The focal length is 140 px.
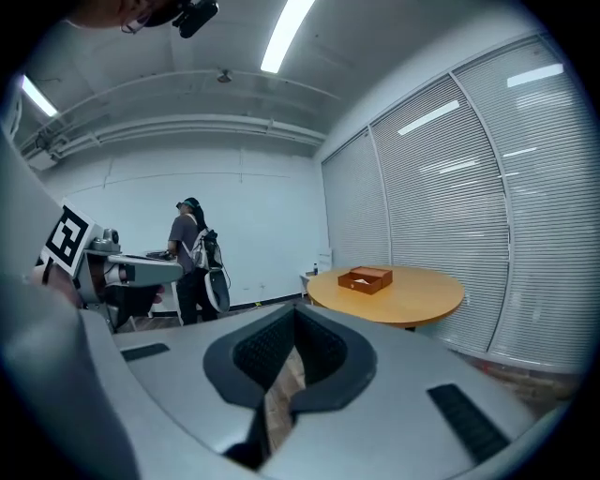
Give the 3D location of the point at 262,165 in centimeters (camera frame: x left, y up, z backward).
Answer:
(64.2, 125.0, -228.5)

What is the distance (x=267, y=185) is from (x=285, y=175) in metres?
0.388

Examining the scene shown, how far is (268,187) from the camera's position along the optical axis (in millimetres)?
2314

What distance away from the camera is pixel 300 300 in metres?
2.368

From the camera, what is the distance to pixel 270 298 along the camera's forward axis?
225.6 centimetres

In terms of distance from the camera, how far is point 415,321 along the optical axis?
1.243 feet

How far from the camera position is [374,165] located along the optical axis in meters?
1.476

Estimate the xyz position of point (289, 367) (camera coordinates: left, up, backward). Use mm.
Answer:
(90, -1137, -973)

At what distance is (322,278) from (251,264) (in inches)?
57.63

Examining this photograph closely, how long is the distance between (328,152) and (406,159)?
1416mm

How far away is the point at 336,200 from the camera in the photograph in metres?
2.187

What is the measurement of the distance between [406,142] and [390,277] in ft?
4.407

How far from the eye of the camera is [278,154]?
2.404m

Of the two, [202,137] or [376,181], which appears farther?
[202,137]

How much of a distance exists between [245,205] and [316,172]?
4.867ft

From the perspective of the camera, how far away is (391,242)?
1366mm

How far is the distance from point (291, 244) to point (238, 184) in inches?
52.57

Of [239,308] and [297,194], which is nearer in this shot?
[239,308]

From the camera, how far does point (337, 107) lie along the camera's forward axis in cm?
182.2

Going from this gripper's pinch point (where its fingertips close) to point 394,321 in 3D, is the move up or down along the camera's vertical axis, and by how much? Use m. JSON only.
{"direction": "down", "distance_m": 0.257}

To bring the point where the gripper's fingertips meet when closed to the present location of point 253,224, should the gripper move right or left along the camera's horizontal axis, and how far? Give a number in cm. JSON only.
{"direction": "left", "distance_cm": 73.1}

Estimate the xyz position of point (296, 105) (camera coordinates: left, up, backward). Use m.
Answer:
(0.050, 2.282, -1.933)

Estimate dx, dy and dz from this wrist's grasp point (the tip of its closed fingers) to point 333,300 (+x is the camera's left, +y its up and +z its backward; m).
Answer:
(-0.176, -0.268, -0.560)

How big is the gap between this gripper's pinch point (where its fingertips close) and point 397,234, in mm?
1586
